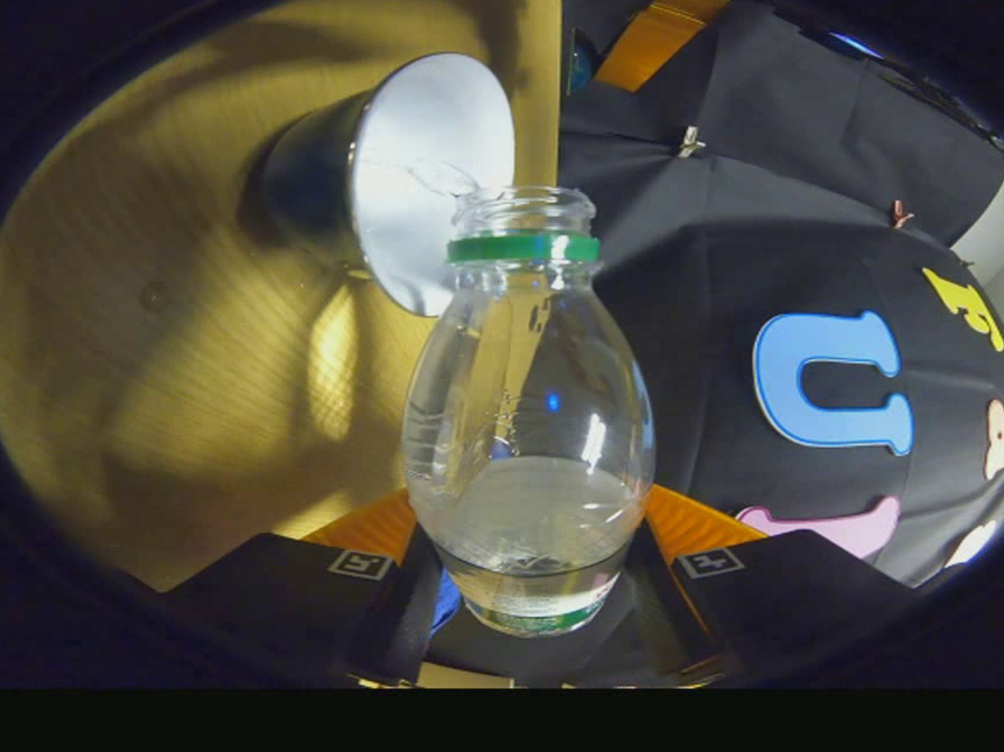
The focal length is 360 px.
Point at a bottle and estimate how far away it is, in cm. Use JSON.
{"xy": [526, 444], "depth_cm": 7.8}
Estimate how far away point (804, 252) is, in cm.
42.5
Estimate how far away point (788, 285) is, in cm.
44.7
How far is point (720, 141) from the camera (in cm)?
45.7
